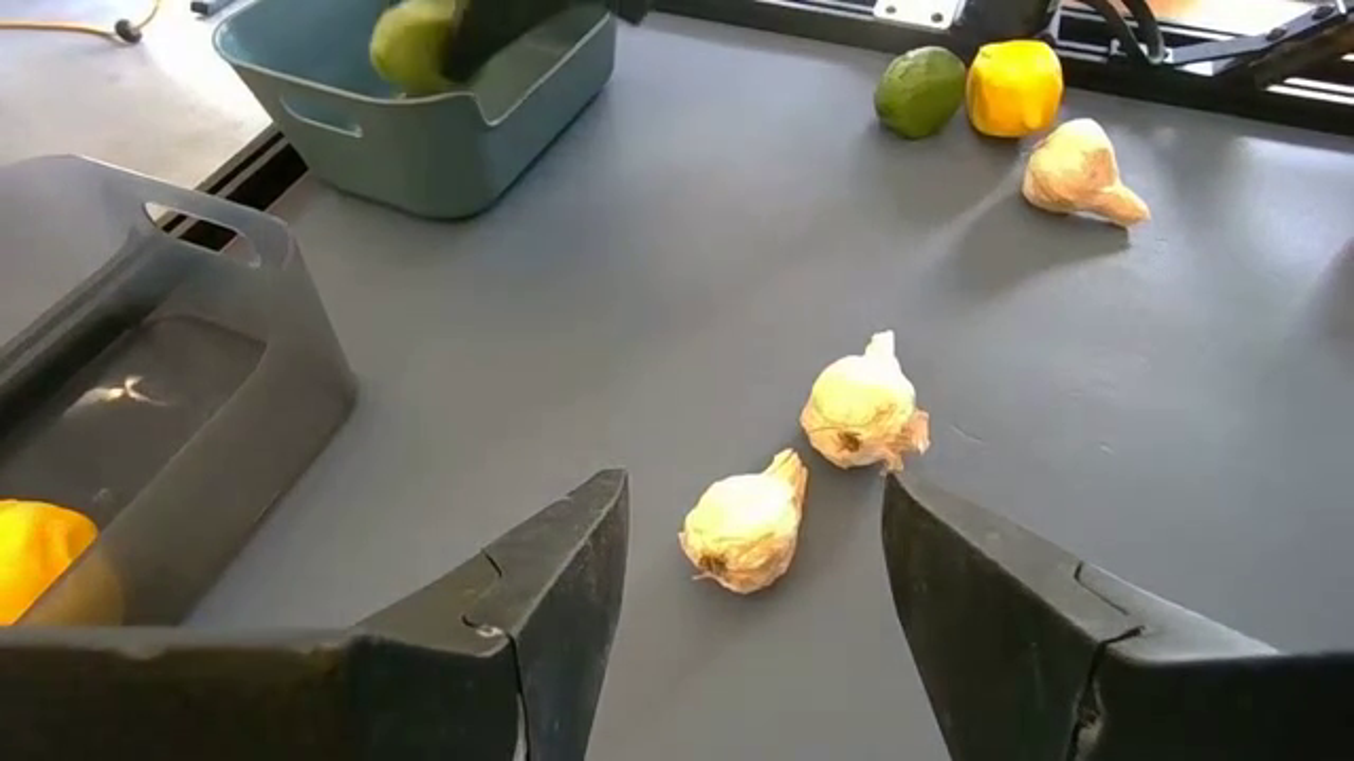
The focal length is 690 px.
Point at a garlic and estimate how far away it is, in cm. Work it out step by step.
Pixel: (741, 529)
Opposite edges: (692, 559), (800, 505)
Apparent size = √((800 - 692)² + (559 - 505)²) = 121 px
Real size ≈ 4.1 cm
Distance from the camera = focal length × real size / apparent size = 690 × 4.1 / 121 = 23.4 cm
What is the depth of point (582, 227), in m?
0.355
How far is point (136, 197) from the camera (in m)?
0.267
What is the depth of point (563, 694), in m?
0.076
